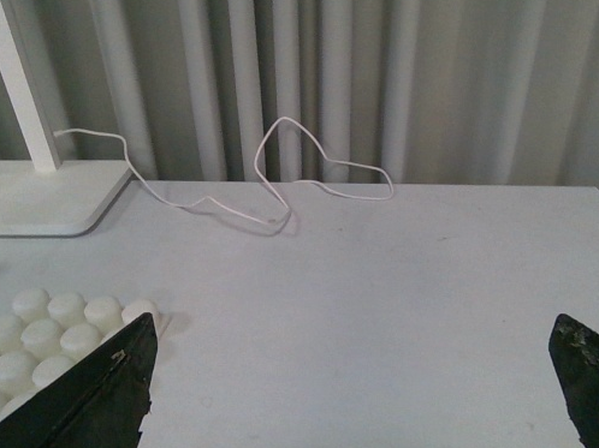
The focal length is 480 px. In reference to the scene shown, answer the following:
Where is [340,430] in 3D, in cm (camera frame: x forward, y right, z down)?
(30.8, 2.7, 13.3)

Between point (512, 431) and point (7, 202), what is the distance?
1.807ft

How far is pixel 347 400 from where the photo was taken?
328mm

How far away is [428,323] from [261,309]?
5.45 inches

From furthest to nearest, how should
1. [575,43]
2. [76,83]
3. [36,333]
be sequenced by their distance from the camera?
[76,83], [575,43], [36,333]

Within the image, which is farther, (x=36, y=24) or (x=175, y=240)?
(x=36, y=24)

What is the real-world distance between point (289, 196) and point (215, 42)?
0.206m

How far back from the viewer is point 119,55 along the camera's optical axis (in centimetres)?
56.6

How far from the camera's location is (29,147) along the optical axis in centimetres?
58.5

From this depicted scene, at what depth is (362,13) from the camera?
54.0 centimetres

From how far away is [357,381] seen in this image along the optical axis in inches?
13.44

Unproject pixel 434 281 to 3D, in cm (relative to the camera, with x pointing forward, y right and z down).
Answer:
(43.4, 12.3, 5.2)

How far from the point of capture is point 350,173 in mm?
627

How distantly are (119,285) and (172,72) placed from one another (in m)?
0.300

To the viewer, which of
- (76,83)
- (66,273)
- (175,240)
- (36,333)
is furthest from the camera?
(76,83)

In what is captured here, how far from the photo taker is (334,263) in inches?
18.12

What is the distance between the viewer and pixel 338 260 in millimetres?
466

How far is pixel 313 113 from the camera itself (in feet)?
1.965

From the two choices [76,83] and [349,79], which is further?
[76,83]

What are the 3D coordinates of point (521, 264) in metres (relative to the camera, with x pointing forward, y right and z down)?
(0.453, 0.212, 0.039)

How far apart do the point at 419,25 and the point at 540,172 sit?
0.880ft

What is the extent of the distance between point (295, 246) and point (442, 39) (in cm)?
30.4
